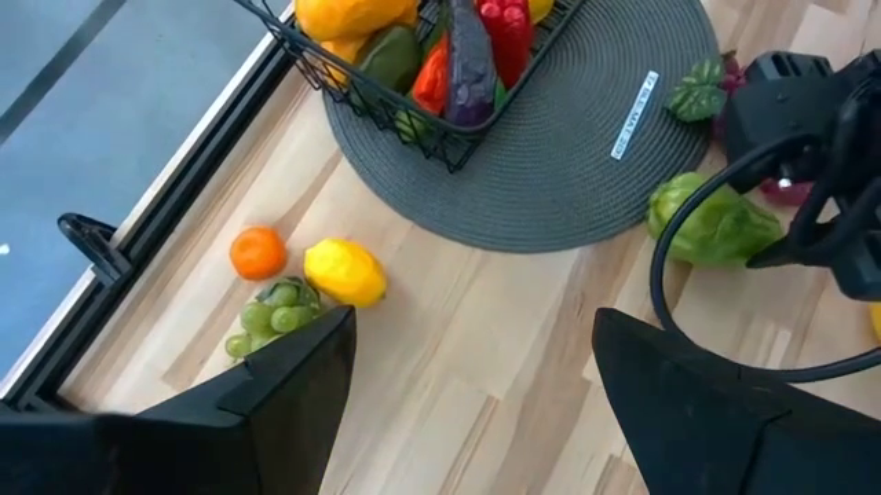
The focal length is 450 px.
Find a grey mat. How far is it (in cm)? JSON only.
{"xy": [578, 151], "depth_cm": 39.4}
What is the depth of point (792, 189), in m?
0.358
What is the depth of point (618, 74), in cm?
41.2
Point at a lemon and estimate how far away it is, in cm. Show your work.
Position in the image: (344, 270)
Endpoints: (306, 251), (386, 291)
Apparent size = sqrt((386 - 306)^2 + (291 - 251)^2) = 89 px
Actual size: about 6.9 cm
Distance from the camera = focal length * actual size / apparent size = 450 * 6.9 / 89 = 34.9 cm
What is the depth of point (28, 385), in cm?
34.3
